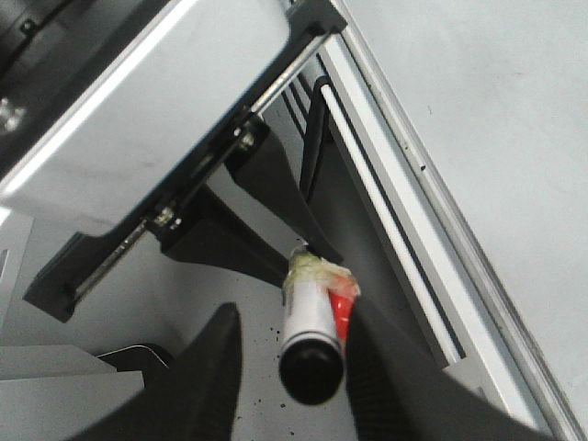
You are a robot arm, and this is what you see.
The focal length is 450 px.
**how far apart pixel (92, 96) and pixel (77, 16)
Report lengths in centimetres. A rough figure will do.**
2

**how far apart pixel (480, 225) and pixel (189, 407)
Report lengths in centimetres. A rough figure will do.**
23

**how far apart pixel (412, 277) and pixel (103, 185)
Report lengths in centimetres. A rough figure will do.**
32

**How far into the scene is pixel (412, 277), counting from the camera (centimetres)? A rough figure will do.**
37

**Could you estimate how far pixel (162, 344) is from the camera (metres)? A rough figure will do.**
1.04

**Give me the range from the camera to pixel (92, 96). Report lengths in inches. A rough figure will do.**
3

